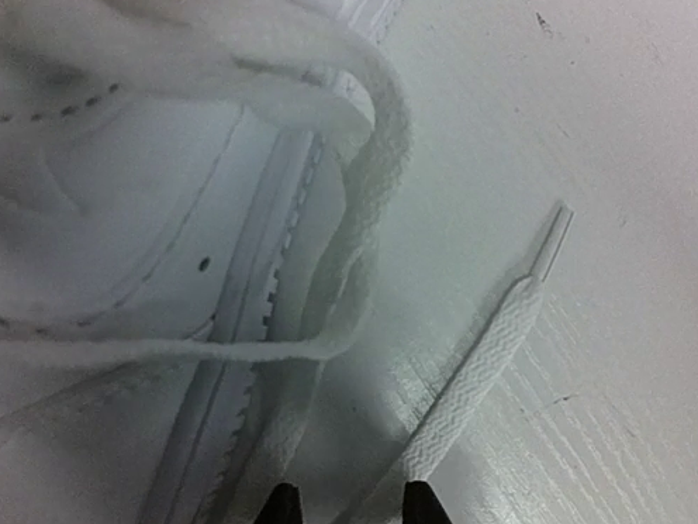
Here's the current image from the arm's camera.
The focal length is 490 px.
Input: distance camera the point at (268, 481)
Output: About 95 millimeters.
Input: The point at (221, 159) is how far from the camera?
Output: About 97 millimeters.
Input: How far off is the point at (387, 504) from whoever took this picture?
Output: About 97 millimeters.
Input: Along the viewing direction, how far away is the point at (166, 235)?
Output: About 93 millimeters.
Input: Range to the point at (467, 316)?
Output: About 101 millimeters.
Input: Please report the distance between the lens and the point at (473, 131).
Output: About 105 millimeters.
Input: What's the straight distance from the point at (387, 504) over to the point at (221, 159)?
Output: About 82 millimeters.
Input: Please determine how far apart the point at (473, 131) and the point at (268, 481) are.
Output: About 89 millimeters.
